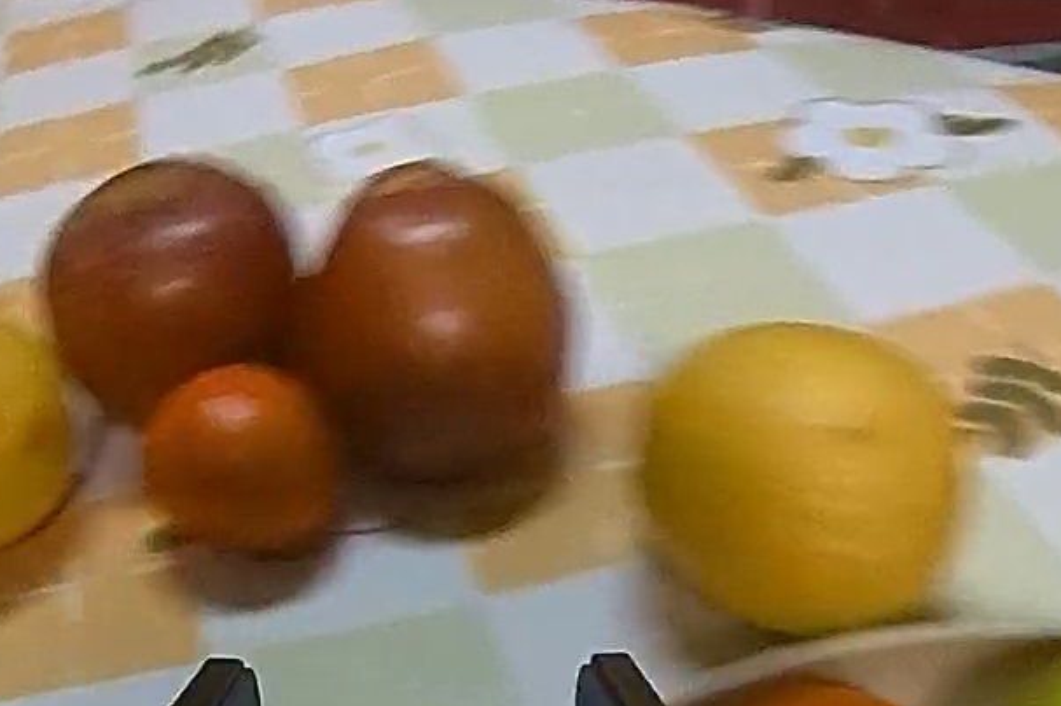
### Is the orange located at (238, 448) too wide for gripper fingers that max out at 2cm?
yep

### answer left or right: which way must the orange located at (238, 448) move to be horizontally centred in the image?
right

